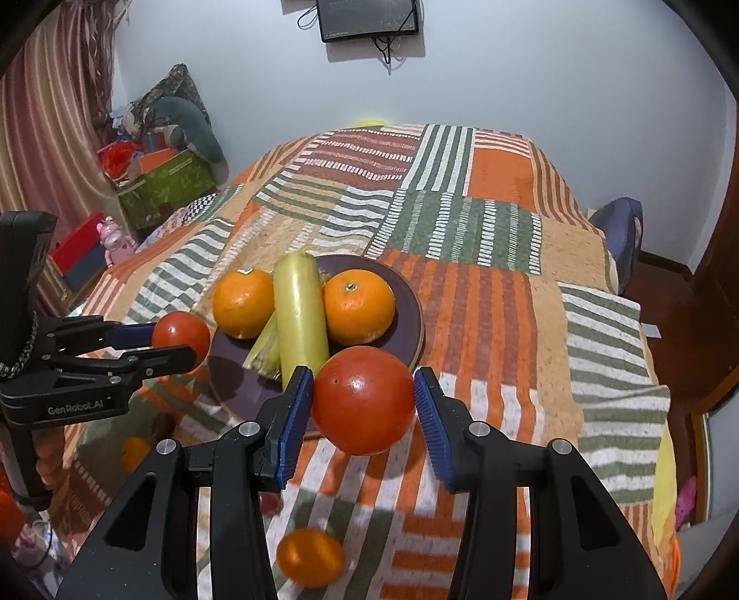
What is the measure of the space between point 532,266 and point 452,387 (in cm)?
22.6

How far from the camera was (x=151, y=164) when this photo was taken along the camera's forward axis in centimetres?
98.9

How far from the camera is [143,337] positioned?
0.557ft

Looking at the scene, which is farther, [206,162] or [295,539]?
[206,162]

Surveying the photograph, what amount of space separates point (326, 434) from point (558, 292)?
0.827 ft

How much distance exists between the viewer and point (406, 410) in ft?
0.357

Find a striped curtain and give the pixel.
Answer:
[50,115]

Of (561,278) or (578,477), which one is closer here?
(578,477)

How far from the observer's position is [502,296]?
0.244m

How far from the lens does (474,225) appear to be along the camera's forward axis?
0.340 metres

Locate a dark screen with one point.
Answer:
(369, 18)

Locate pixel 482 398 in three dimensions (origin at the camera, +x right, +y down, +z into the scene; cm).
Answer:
(8.2, 6.2, 17.4)

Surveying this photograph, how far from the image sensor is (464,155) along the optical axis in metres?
0.438

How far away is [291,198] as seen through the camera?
397mm

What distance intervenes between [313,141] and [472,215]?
0.336 metres

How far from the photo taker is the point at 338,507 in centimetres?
13.8

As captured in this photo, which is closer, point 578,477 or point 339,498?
point 578,477

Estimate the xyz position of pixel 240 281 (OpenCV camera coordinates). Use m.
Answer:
(-0.103, -0.021, 0.230)

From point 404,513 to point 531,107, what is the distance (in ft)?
4.369
